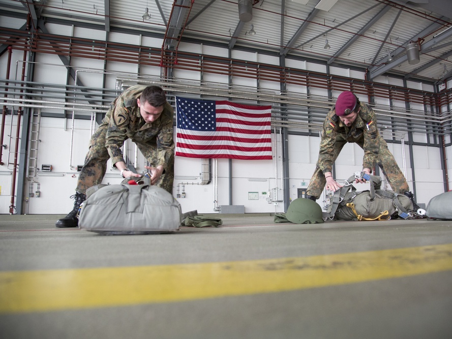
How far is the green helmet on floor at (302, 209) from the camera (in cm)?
267.6
